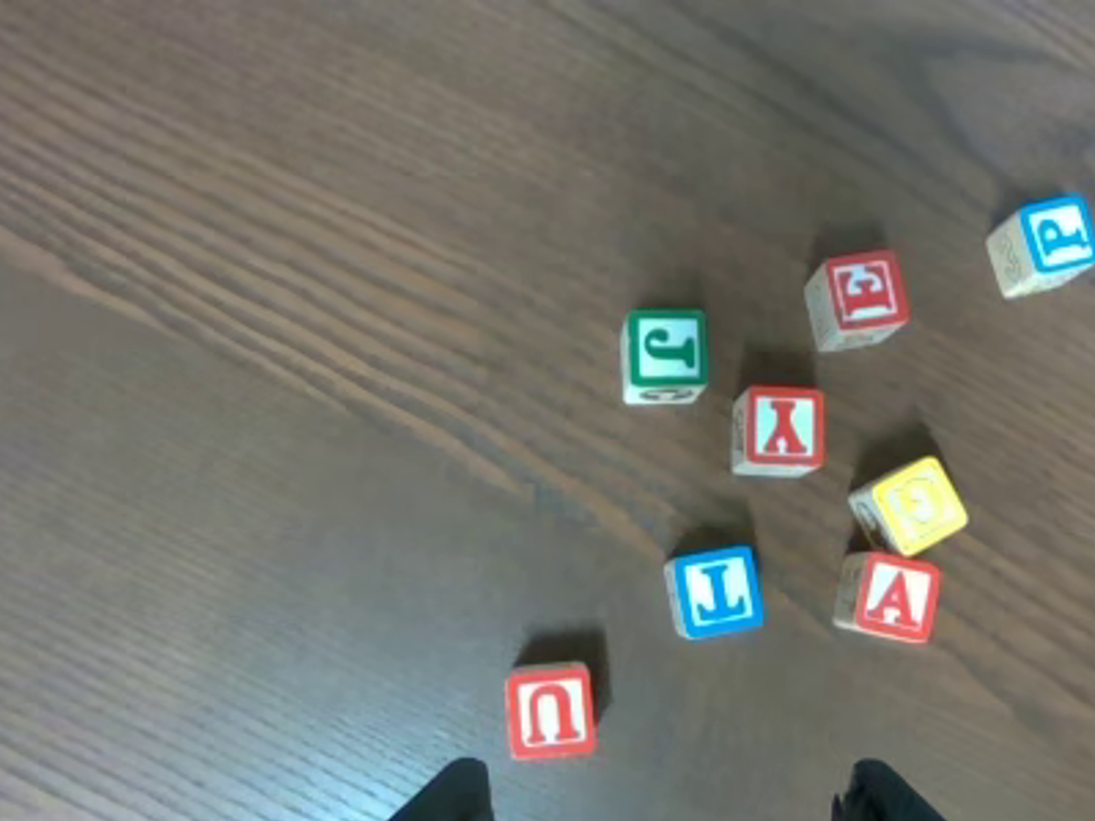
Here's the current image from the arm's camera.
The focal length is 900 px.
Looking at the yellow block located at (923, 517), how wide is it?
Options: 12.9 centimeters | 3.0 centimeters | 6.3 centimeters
3.0 centimeters
